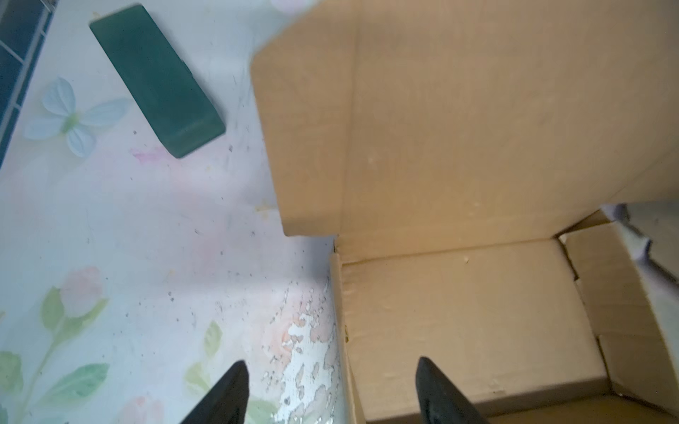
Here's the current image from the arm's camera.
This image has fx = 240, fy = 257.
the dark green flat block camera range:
27.7 cm
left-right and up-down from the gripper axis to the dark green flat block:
19.7 cm left, 11.1 cm up
